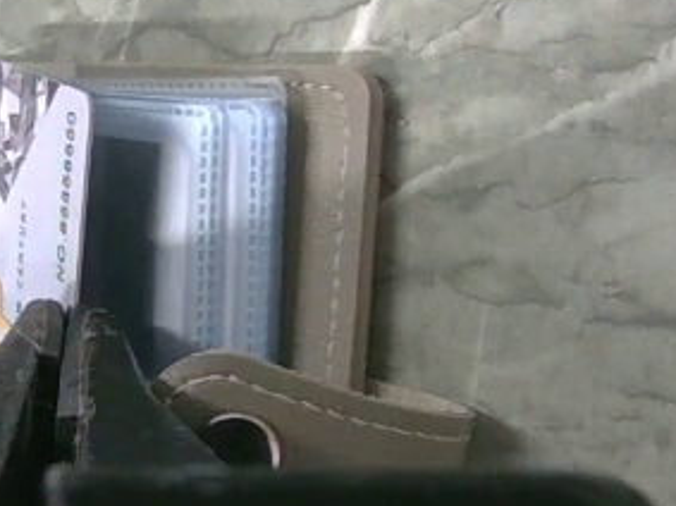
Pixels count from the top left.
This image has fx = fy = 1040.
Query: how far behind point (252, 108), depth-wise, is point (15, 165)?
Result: 0.022 m
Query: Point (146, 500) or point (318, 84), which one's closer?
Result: point (146, 500)
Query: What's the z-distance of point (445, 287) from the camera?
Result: 0.136 m
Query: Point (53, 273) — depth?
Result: 0.154 m
